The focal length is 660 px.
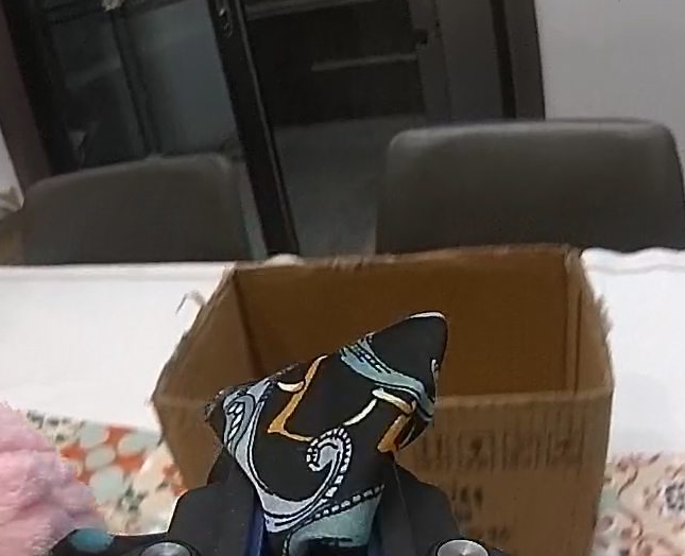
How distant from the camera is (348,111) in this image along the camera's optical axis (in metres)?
3.527

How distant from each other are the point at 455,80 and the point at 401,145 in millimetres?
963

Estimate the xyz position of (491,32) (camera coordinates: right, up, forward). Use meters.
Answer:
(0.372, 0.602, 1.508)

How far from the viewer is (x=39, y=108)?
1852 mm

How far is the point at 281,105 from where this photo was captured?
11.839 feet

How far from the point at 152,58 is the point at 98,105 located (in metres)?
0.262

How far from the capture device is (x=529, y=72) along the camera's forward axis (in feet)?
4.495

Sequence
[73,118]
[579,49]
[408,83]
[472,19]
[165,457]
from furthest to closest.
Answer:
[408,83]
[73,118]
[472,19]
[579,49]
[165,457]

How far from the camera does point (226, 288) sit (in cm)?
43.5

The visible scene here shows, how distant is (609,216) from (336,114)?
298.5 cm

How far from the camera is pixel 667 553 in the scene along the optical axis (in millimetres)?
346

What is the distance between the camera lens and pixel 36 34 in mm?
1723

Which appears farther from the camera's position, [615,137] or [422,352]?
[615,137]

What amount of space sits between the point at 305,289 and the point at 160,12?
1460 mm

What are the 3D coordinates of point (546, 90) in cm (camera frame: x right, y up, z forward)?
(46.1, 41.7, 138.0)

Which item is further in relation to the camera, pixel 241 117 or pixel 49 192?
pixel 241 117

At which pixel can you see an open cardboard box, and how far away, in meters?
(508, 343), 0.433 meters

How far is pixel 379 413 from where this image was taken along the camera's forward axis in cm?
10.5
